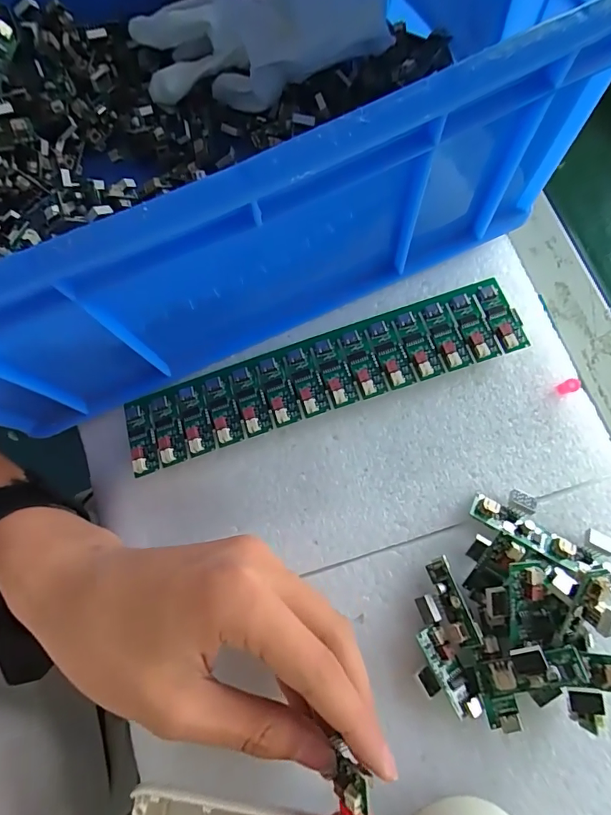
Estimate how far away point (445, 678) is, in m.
0.203
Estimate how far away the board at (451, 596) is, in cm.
21.2
